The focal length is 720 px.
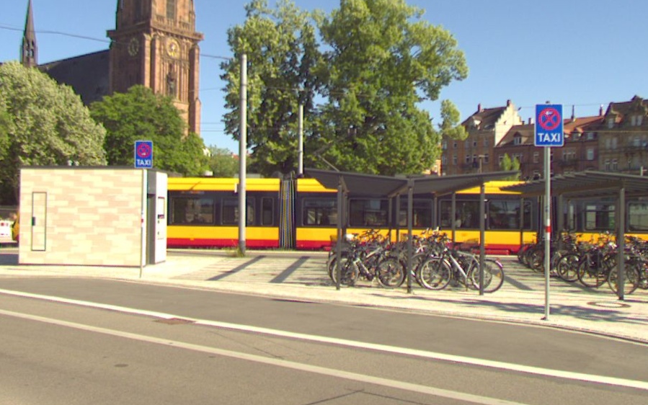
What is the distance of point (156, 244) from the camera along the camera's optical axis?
2180 centimetres

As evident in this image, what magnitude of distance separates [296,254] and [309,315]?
16.1m

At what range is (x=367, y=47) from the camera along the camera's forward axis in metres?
58.4

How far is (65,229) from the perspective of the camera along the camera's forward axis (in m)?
20.3

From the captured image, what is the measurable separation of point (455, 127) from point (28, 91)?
4089cm

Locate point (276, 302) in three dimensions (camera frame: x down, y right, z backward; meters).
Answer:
(1.77, -0.89, -13.15)

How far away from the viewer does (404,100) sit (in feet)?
192

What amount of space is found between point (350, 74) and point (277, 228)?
28.6m

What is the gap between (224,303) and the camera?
42.5 feet

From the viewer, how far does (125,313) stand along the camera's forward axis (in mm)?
11512

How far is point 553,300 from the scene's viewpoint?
49.0 ft

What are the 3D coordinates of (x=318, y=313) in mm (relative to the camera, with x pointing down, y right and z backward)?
(1730, -111, -11625)

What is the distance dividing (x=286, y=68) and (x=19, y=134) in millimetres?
26033

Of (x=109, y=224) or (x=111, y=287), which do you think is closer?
(x=111, y=287)

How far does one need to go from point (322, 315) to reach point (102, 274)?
30.4 ft

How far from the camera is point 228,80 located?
58626 mm

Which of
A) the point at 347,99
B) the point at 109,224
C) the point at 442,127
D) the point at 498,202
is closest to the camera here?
the point at 109,224

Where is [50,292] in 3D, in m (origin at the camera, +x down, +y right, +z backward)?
(1.81, -5.64, -14.46)

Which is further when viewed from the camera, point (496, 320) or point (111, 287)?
point (111, 287)

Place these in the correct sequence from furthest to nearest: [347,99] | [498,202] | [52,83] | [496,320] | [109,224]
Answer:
1. [52,83]
2. [347,99]
3. [498,202]
4. [109,224]
5. [496,320]

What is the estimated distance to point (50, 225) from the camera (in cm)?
2033

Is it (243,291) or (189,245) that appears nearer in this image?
(243,291)

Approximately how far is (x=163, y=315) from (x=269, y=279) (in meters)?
7.37
